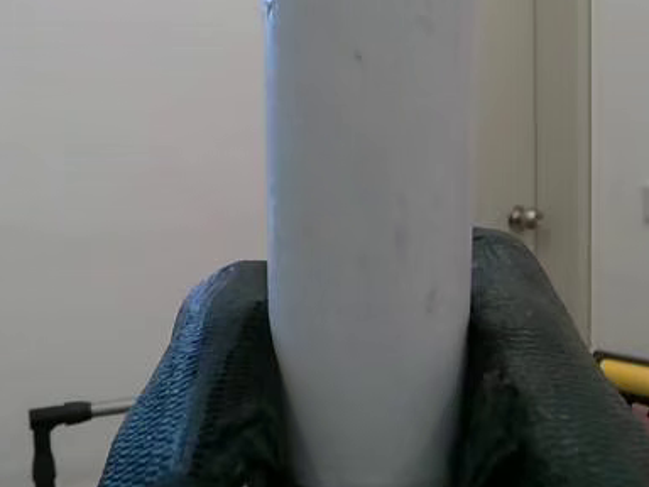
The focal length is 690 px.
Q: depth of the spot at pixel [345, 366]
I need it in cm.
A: 6.8 cm
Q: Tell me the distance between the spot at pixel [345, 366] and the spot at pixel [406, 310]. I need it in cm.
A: 0.8 cm
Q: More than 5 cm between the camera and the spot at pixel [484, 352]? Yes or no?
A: yes
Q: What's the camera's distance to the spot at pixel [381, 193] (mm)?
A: 65 mm
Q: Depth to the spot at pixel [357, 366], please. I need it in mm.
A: 68 mm
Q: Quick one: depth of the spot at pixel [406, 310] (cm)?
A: 6.7 cm
